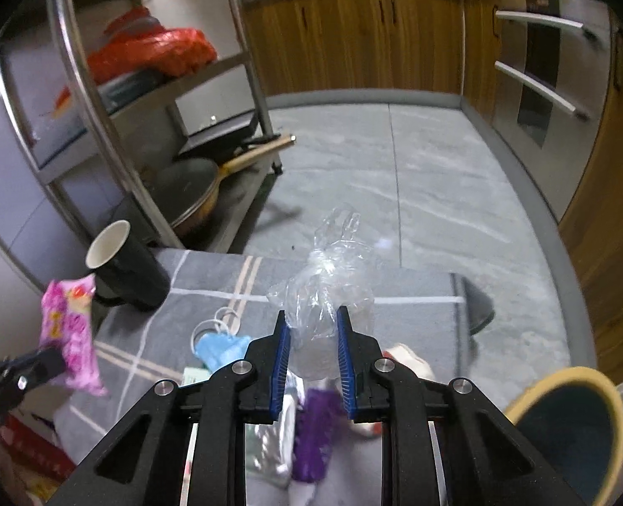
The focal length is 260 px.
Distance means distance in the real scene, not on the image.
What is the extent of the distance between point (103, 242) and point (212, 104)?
0.896m

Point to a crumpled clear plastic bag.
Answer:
[327, 287]

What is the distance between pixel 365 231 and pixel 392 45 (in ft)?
3.628

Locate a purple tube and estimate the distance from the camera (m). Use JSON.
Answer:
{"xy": [314, 434], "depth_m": 0.177}

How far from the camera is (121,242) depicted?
0.270m

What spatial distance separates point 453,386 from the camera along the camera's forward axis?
6.3 centimetres

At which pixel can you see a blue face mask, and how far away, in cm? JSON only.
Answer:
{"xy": [222, 346], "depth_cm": 23.2}

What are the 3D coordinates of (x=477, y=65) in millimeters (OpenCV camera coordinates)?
(760, -868, 768)

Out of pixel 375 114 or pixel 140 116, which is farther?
pixel 375 114

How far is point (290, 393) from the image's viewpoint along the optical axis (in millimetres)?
209

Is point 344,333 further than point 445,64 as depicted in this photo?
No

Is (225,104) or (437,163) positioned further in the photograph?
(225,104)

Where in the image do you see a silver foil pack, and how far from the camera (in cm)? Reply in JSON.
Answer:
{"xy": [268, 447], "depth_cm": 17.5}

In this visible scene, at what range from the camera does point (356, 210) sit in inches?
28.17

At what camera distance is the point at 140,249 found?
0.918 ft

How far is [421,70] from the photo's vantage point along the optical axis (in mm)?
1044

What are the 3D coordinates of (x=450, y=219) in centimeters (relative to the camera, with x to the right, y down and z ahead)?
(38.3, -9.2, 63.6)

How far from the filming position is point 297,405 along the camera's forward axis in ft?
0.647

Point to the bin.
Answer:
(574,434)

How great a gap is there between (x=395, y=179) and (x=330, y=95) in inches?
33.97

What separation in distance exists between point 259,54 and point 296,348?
1.601 metres

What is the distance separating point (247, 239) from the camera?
2.328 feet
